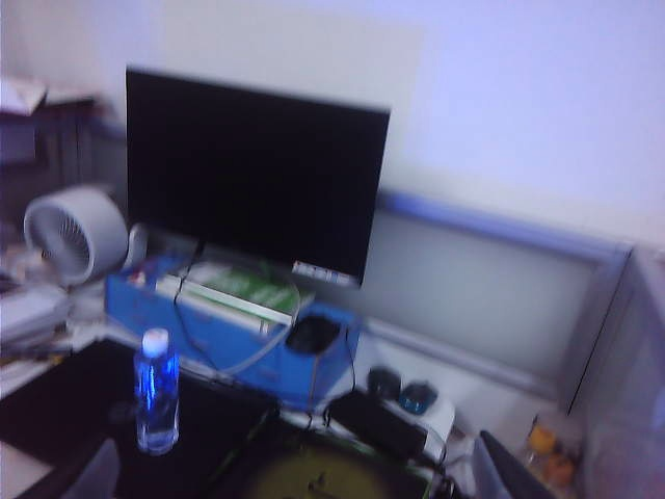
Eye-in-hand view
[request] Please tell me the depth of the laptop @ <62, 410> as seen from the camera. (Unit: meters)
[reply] 0.718m
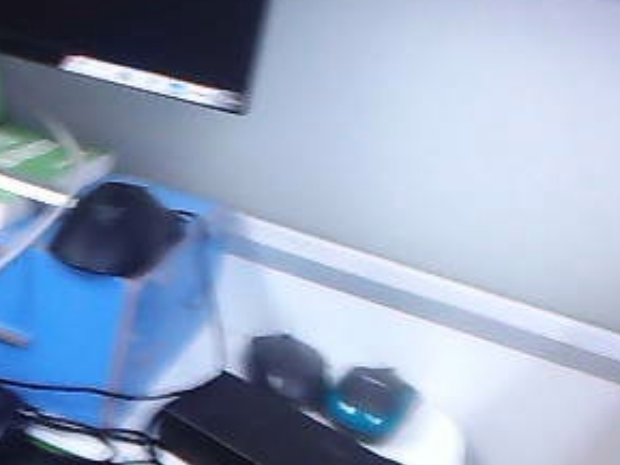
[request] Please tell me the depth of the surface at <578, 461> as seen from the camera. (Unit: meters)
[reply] 0.788m
